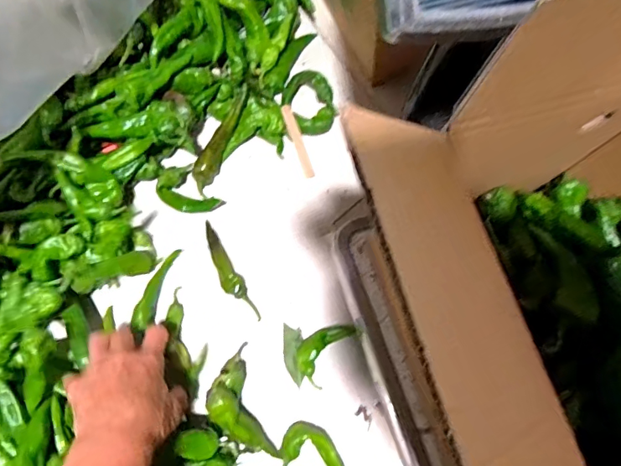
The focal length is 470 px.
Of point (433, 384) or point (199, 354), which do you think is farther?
point (199, 354)

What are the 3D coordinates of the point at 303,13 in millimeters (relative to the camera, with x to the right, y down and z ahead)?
(-10, -294, 636)

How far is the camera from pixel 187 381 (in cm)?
48.3

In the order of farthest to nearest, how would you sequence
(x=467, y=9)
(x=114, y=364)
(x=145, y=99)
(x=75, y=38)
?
(x=145, y=99) → (x=75, y=38) → (x=114, y=364) → (x=467, y=9)

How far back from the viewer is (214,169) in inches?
21.75

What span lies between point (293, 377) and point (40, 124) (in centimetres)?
37.5

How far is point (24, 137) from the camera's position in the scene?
0.459 m

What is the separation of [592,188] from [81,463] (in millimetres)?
451

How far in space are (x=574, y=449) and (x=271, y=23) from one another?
546mm

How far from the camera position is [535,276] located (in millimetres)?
370

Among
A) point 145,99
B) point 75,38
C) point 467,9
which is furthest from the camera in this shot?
point 145,99

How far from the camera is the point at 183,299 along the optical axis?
1.708 feet

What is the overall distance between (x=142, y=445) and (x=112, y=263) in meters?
0.198

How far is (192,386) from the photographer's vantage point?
0.492m

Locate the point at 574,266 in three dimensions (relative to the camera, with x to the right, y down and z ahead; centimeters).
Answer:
(19.8, 2.6, 37.6)

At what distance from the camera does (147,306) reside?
1.641 ft

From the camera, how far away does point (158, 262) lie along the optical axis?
1.739 feet

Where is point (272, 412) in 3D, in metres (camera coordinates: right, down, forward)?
(-0.041, 0.192, 0.501)

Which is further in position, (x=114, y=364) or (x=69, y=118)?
(x=69, y=118)

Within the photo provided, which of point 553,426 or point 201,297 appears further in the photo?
point 201,297

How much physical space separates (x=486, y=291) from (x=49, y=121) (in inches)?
17.38

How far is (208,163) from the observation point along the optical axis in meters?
0.543

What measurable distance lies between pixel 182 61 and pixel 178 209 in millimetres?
170
